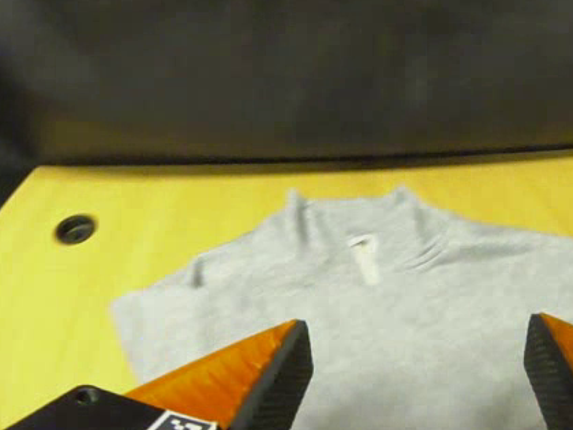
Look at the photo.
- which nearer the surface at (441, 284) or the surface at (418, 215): The surface at (441, 284)
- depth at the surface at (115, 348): 31.0 cm
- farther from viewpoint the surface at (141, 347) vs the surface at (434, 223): The surface at (434, 223)
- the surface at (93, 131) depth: 48.0 cm
